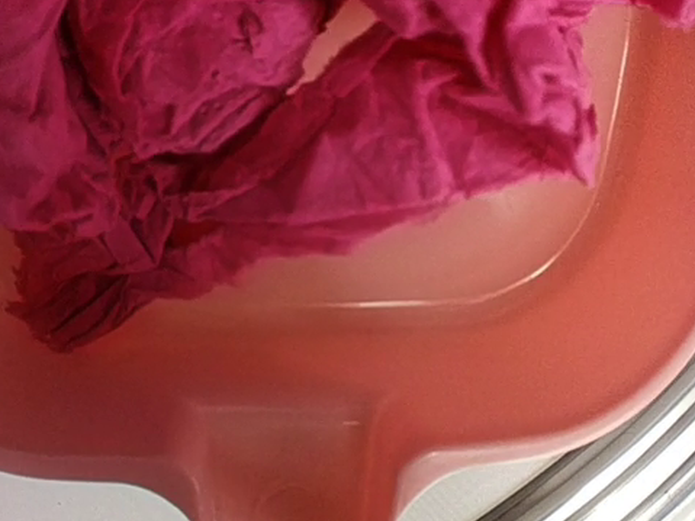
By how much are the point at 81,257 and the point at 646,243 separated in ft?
0.303

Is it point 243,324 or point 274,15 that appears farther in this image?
point 243,324

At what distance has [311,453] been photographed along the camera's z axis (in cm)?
6.1

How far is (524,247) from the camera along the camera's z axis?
85mm

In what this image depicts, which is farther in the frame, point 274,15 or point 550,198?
point 550,198

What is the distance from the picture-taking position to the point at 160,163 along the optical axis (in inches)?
2.57

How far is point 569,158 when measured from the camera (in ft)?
0.232

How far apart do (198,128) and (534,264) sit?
6.1cm

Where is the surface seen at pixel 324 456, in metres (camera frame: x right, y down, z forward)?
(-0.003, 0.026, 0.061)

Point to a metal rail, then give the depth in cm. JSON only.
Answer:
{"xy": [653, 443], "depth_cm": 18.7}

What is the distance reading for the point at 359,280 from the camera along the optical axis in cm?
8.3

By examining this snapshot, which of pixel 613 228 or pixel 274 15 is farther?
pixel 613 228

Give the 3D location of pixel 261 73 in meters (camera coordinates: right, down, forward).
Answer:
(-0.011, -0.025, 0.062)

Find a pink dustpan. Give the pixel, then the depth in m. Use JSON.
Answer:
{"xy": [494, 356], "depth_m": 0.076}

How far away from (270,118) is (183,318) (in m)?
0.036

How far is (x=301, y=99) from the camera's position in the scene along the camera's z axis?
66 millimetres

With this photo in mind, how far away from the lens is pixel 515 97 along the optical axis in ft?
0.215

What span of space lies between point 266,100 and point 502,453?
0.057m

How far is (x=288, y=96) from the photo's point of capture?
6.6 centimetres
